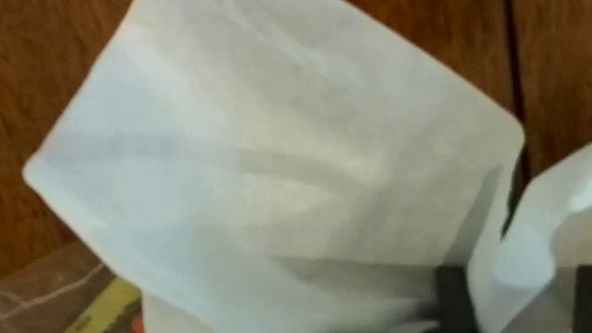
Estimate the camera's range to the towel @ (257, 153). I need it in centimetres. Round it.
~15 centimetres
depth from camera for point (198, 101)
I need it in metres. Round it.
~0.15 metres
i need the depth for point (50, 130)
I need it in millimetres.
~163 millimetres
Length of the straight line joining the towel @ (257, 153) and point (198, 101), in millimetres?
~17 millimetres
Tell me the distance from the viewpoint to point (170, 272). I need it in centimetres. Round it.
~15 centimetres
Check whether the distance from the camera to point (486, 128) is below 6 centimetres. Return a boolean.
false
